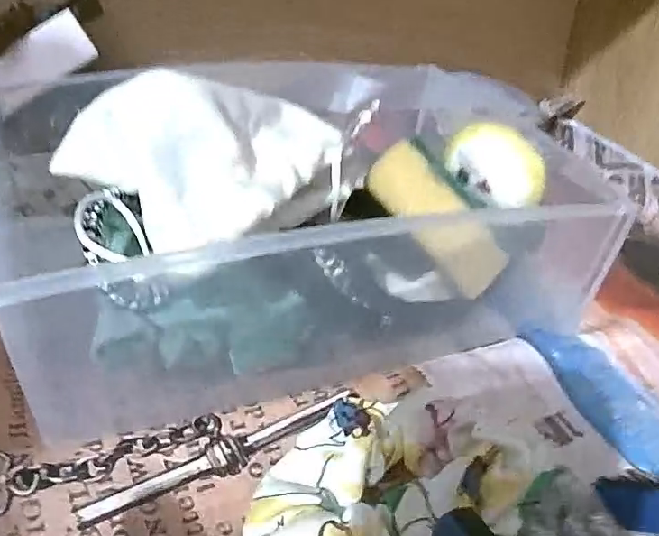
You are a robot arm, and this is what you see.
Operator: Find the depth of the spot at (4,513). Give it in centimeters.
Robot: 13.4 centimeters or so.
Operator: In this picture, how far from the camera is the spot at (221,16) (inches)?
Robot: Its depth is about 13.9 inches.
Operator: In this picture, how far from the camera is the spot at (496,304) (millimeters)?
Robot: The camera is 218 millimeters from the spot at (496,304).
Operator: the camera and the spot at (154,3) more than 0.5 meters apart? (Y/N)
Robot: N
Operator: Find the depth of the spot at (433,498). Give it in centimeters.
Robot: Roughly 13.6 centimeters.
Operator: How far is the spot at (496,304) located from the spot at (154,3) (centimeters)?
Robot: My estimate is 28.1 centimeters.
